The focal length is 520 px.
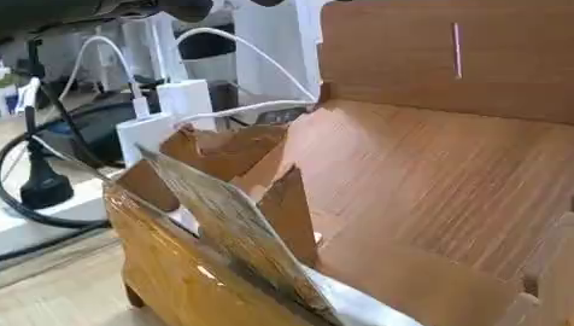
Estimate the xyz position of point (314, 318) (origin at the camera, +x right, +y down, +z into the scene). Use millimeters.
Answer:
(7, 39, 133)

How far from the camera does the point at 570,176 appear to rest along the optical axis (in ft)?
0.645

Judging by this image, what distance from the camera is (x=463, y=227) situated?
20.1 cm

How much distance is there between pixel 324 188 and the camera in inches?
10.06

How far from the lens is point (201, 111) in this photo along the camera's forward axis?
1.369 feet

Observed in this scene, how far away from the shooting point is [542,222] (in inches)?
7.40

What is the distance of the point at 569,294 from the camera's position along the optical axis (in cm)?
12.3

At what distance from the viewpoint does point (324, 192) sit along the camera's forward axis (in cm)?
25.3

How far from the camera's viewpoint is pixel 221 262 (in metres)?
0.169

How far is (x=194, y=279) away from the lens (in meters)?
0.185
